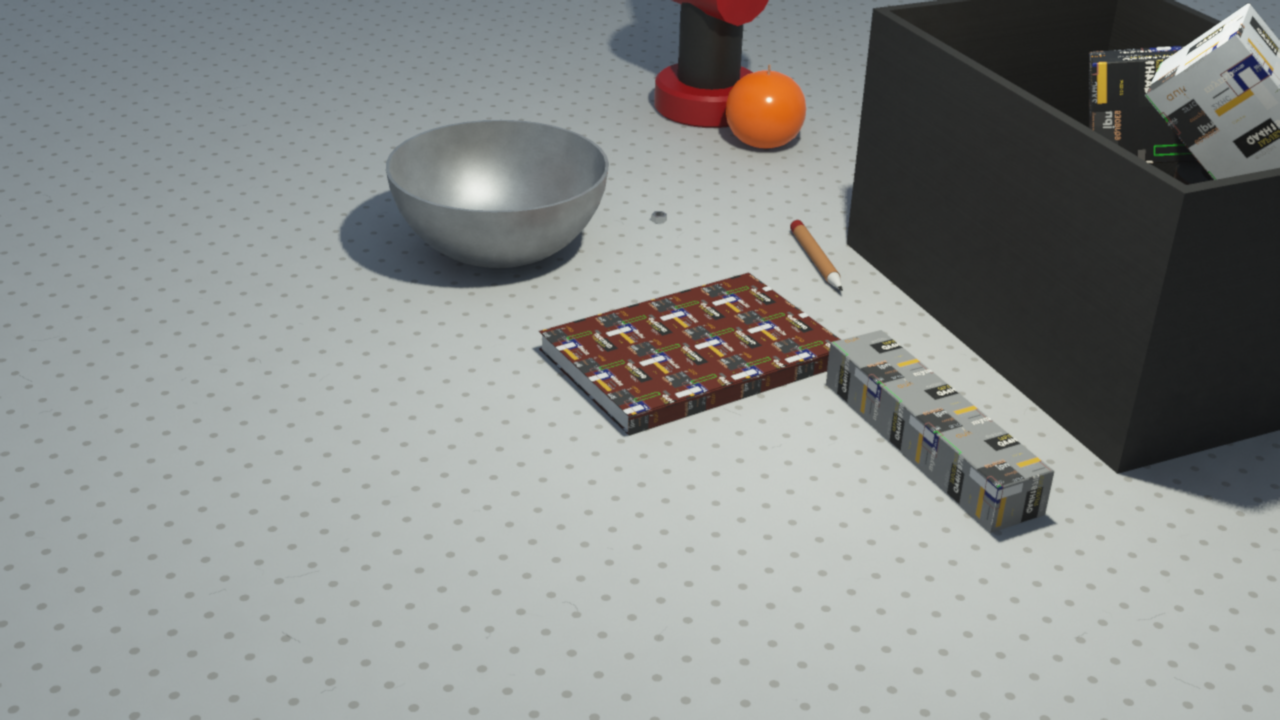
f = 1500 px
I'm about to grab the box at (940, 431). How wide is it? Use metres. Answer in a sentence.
To grasp the box at (940, 431), the gripper must open about 0.06 metres.
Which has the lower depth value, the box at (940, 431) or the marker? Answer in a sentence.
In the depth comparison of the box at (940, 431) and the marker, the closer one is the box.
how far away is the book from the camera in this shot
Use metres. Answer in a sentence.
The distance from the camera to the book is 1.16 metres.
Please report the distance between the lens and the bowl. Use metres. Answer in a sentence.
The bowl has a depth from the camera of 1.39 metres.
